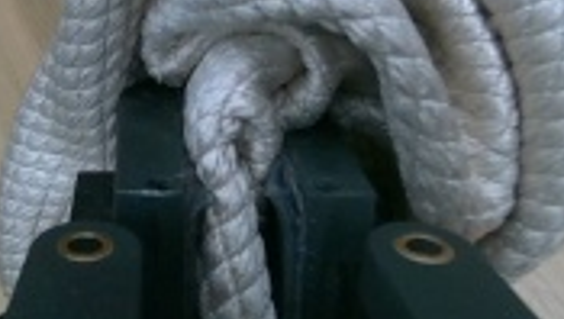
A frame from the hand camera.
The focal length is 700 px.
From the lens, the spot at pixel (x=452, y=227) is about 9.4 centimeters away.
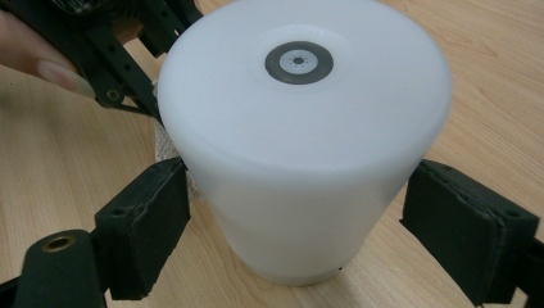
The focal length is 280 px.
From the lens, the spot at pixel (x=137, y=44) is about 29.5 centimeters away.
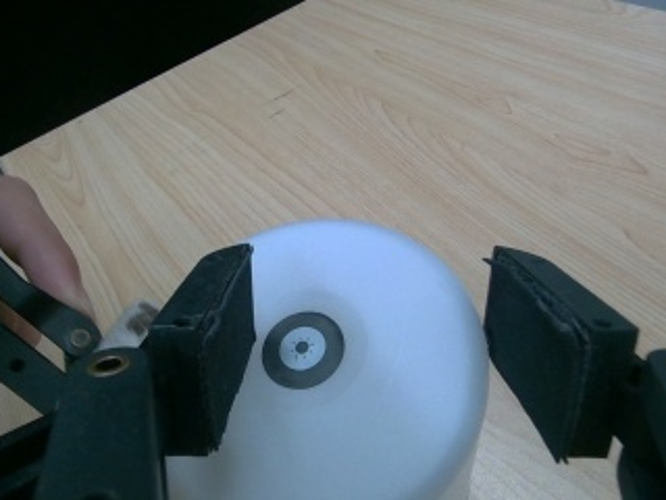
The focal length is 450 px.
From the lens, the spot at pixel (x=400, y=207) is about 28.9 centimeters away.
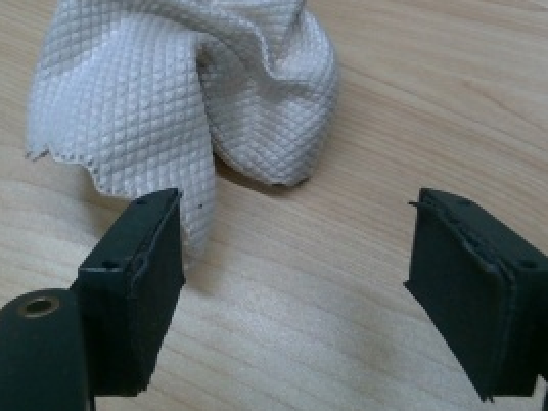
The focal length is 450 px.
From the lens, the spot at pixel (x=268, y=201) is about 15.2 centimeters away.
